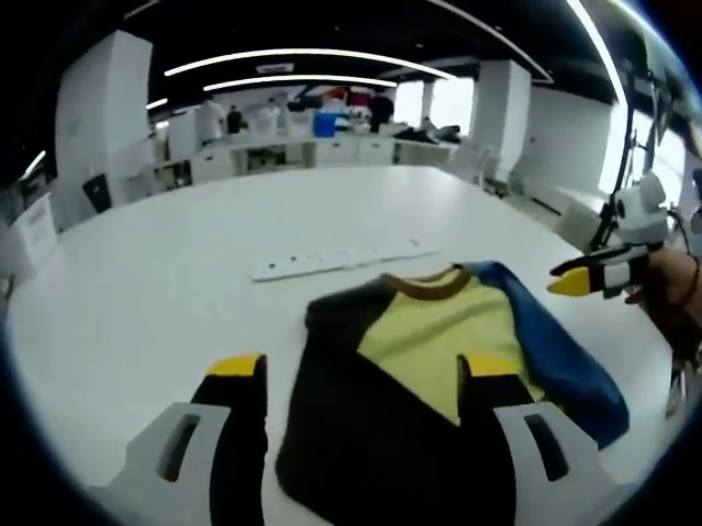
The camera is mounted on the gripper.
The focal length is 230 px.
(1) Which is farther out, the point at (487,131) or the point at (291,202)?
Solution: the point at (487,131)
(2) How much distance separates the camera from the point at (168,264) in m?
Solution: 0.30 meters
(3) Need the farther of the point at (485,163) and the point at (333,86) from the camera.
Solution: the point at (333,86)
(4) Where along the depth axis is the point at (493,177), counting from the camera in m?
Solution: 2.79 meters
